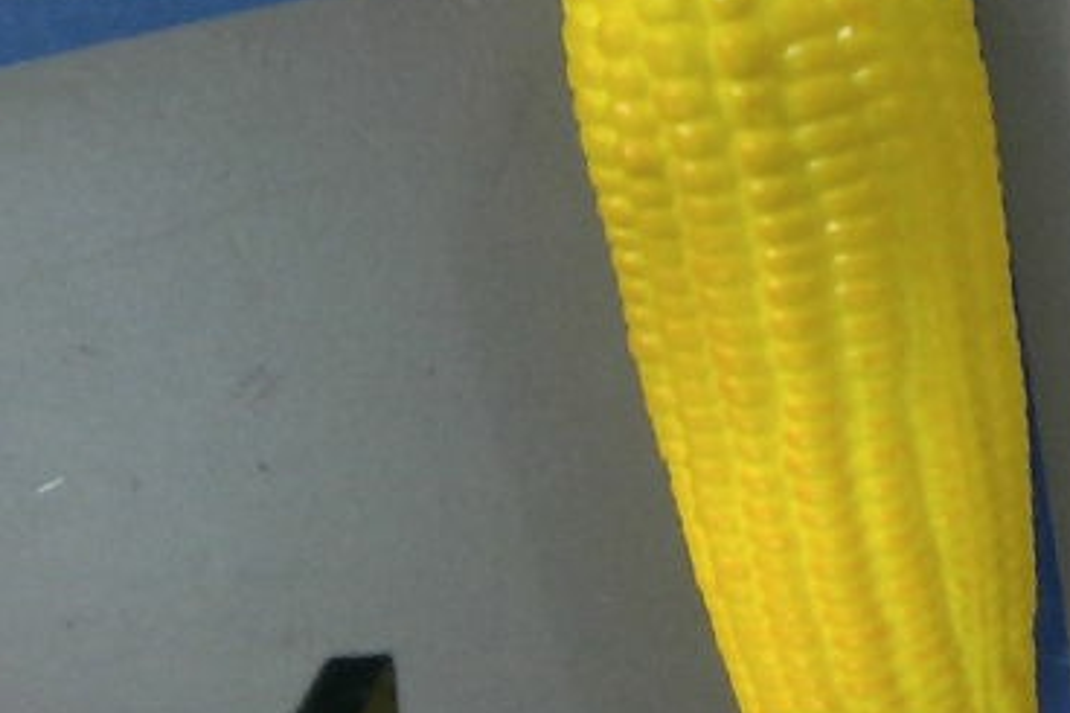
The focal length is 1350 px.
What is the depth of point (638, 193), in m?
0.158
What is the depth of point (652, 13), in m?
0.149
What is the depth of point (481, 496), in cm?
21.2
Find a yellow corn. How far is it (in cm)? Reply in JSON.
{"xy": [774, 74], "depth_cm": 14.8}
